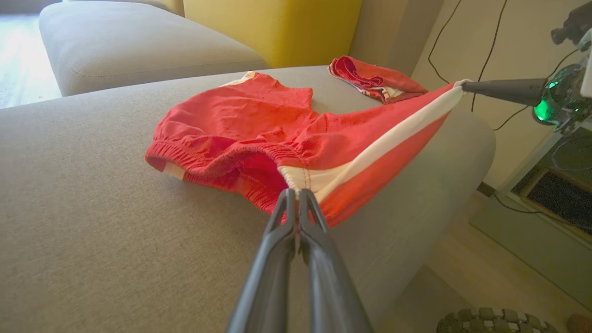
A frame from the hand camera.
Question: Can you tell me which is farther away, the surface at column 350, row 36 or the surface at column 349, row 61?
Answer: The surface at column 350, row 36

Question: Let me know whether the surface at column 290, row 41 is farther from the camera than 100 centimetres.
Answer: No

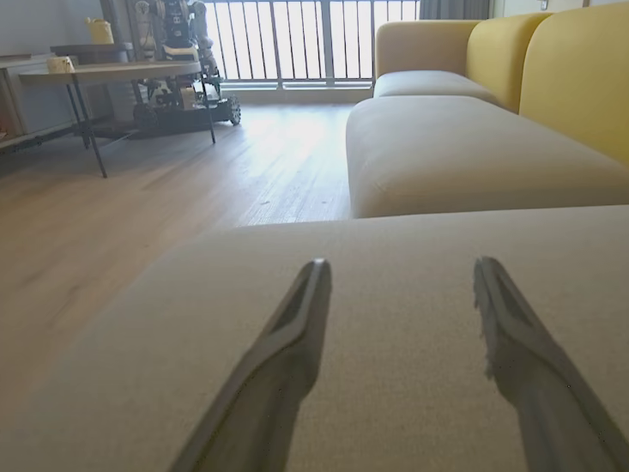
Question: Can you tell me which is farther away, the surface at column 62, row 191 or the surface at column 18, row 6?
Answer: The surface at column 18, row 6

Question: Let me know whether the surface at column 371, row 226 is farther from the camera than 70 centimetres.
Answer: No

